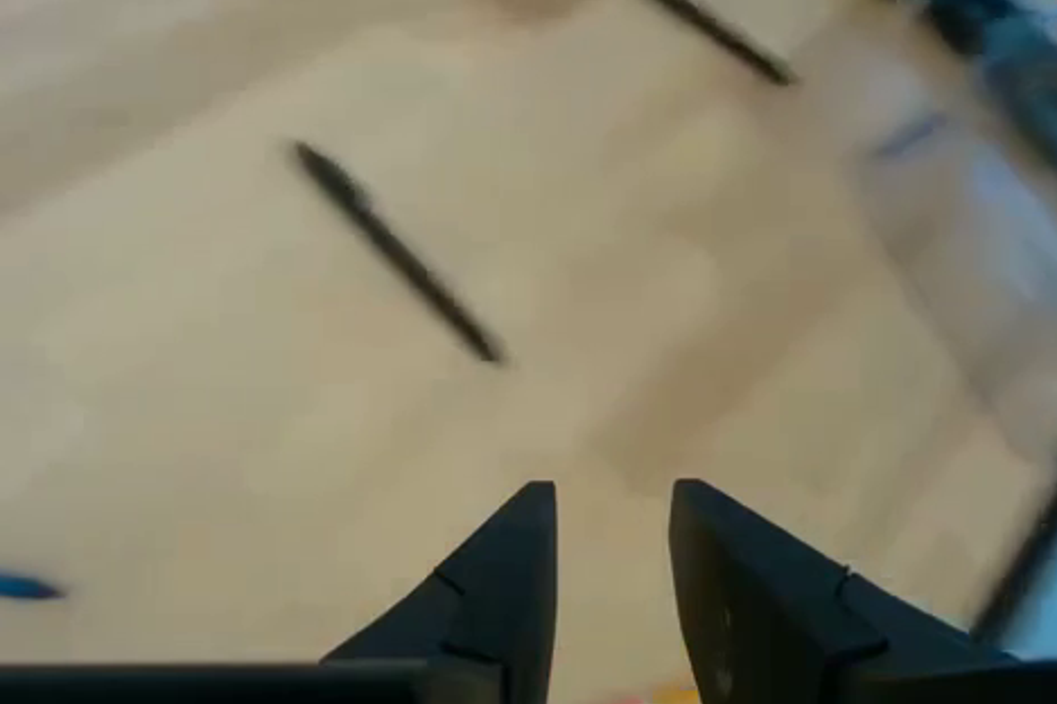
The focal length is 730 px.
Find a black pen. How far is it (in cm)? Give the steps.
Position in the image: (333, 177)
Edges: (297, 142), (502, 361)
Apparent span = √((502 - 297)² + (361 - 142)²) = 300 px
Actual span ≈ 14.7 cm
Distance = focal length · actual span / apparent span = 730 · 14.7 / 300 = 35.8 cm
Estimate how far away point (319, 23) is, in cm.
37.8
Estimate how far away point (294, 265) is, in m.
0.343
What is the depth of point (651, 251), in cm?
41.3
